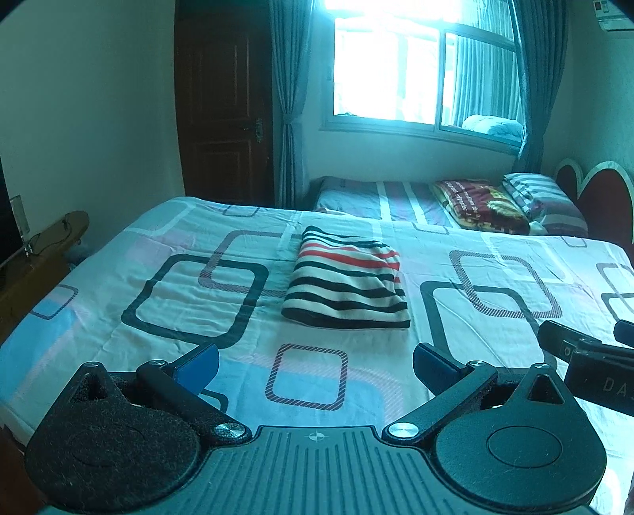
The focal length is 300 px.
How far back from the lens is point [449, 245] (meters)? ~0.744 m.
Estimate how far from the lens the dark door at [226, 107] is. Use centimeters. ~196.2 cm.
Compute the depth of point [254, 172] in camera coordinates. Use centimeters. ~222.9 cm.
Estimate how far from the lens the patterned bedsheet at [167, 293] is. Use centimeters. ~54.8 cm.
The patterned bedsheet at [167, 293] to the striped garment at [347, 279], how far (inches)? ~14.3 in.
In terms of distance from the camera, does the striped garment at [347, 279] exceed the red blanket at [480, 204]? No.
